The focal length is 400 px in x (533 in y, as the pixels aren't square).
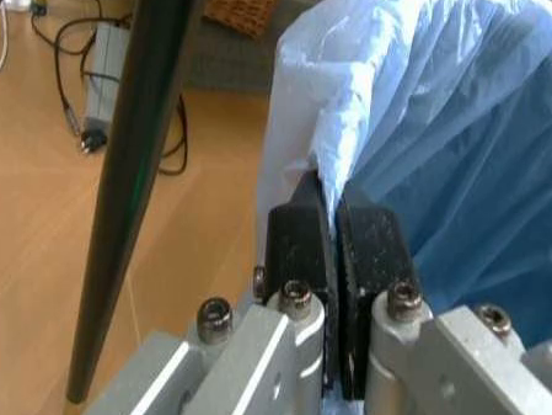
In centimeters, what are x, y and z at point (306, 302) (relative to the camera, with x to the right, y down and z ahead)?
(0.7, 1.5, 8.7)

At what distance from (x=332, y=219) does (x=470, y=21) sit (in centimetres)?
10.5

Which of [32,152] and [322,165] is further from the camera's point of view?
[32,152]

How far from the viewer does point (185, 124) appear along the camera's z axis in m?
1.000

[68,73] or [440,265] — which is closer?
[440,265]

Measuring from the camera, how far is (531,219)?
21.9 cm

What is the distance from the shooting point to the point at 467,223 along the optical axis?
0.229 meters

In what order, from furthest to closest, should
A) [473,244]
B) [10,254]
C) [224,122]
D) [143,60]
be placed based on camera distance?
1. [224,122]
2. [10,254]
3. [143,60]
4. [473,244]

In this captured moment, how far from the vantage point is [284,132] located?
136mm

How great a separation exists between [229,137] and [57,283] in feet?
1.607

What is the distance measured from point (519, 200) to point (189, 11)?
238 mm

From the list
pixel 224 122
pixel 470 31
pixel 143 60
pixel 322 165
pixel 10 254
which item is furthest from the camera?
pixel 224 122

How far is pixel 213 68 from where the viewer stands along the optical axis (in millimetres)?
1064

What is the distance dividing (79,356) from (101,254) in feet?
0.485

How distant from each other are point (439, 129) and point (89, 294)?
0.380m

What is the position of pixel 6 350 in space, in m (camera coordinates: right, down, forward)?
(-0.409, 0.163, 0.626)

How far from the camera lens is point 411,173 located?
0.204 metres

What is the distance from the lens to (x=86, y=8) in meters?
1.052

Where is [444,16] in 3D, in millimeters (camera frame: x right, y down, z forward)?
(66, -56, 152)

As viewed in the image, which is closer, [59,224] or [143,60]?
[143,60]

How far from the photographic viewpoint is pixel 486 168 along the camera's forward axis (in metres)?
0.210

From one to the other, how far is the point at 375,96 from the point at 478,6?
0.061 m

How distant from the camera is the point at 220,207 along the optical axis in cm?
92.6
